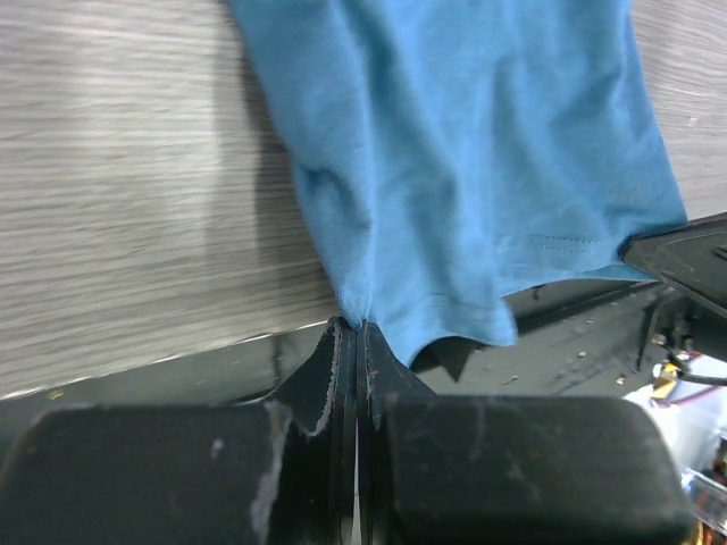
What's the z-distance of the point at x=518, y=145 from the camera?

0.219m

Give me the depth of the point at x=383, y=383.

0.090m

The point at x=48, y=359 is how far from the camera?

0.138m

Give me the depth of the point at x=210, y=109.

0.143m

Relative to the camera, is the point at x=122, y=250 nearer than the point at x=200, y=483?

No

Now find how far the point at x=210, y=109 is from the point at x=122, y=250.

0.053m

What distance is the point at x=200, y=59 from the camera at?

0.137m

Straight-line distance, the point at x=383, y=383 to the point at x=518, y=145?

0.171m

